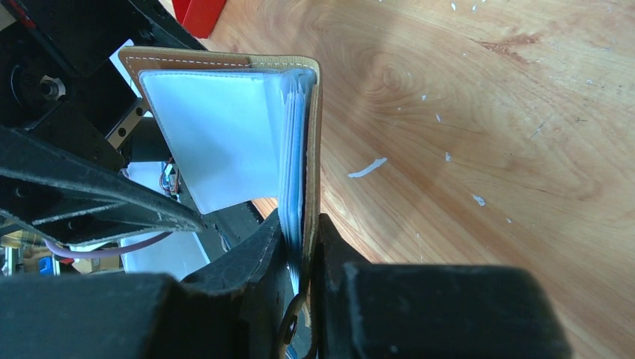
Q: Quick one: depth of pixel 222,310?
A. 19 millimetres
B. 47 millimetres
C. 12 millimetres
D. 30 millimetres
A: B. 47 millimetres
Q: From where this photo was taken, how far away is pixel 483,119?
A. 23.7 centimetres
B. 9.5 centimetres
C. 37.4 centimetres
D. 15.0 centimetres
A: D. 15.0 centimetres
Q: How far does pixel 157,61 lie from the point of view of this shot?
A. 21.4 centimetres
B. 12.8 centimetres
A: B. 12.8 centimetres
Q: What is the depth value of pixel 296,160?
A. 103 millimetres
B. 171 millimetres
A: A. 103 millimetres
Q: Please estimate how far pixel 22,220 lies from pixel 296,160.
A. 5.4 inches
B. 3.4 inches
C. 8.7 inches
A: A. 5.4 inches
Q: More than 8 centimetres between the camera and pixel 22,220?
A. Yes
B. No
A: A. Yes
